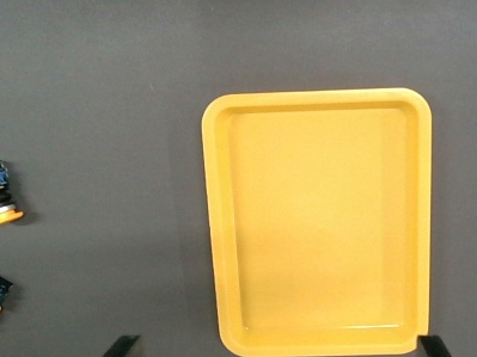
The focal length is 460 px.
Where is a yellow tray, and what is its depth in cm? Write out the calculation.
Pixel: (318, 188)
Edge pixels: (315, 92), (324, 355)
Span in pixels = sqrt((324 - 315)^2 + (355 - 92)^2) = 263 px
Actual span: about 33.1 cm
Distance = focal length * actual span / span in pixels = 460 * 33.1 / 263 = 57.9 cm
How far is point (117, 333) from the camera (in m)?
0.62
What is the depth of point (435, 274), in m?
0.59
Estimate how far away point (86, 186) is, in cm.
58.6
